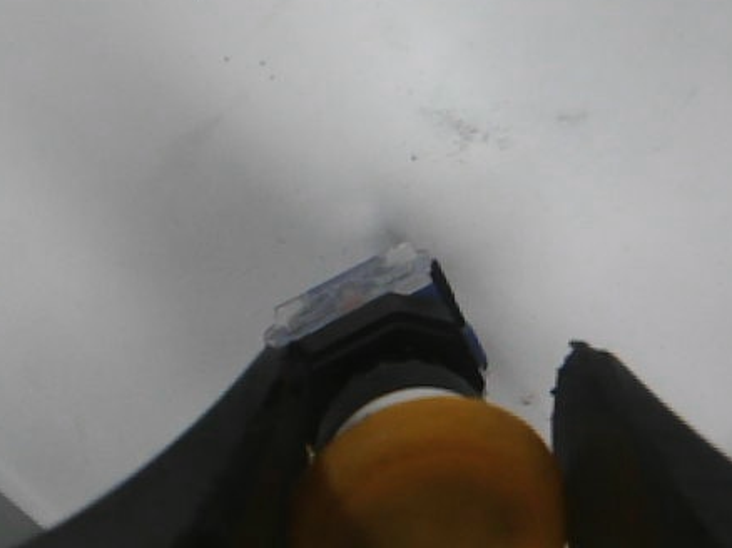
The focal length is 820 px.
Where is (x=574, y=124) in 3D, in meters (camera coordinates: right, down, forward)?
(0.052, -0.037, 0.200)

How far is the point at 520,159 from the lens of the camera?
7.93 inches

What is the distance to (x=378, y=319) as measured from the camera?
152 millimetres

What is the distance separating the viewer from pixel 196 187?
19.8 cm

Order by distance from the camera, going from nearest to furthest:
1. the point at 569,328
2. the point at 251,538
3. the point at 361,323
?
the point at 251,538 → the point at 361,323 → the point at 569,328

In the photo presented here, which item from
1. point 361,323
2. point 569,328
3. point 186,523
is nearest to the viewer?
point 186,523

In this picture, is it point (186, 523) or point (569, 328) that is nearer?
point (186, 523)

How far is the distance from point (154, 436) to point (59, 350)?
31 mm

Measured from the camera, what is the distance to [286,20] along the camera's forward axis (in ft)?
0.627

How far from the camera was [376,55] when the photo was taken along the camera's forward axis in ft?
0.637

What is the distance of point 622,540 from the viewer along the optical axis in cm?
9.7

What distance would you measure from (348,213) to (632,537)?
122mm

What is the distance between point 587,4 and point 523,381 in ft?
0.319

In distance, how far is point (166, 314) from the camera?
204mm

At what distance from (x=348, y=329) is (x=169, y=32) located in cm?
8.8

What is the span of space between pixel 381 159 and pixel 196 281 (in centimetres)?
5.4

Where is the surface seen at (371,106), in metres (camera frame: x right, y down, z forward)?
(0.001, -0.041, 0.196)

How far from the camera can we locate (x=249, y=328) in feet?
0.675

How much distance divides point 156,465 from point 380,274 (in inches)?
3.85

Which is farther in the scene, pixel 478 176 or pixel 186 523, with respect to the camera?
pixel 478 176

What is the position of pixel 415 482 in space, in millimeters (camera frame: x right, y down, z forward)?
(6, 27, 107)

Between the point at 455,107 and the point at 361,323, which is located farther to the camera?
the point at 455,107

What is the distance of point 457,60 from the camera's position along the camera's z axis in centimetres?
19.5
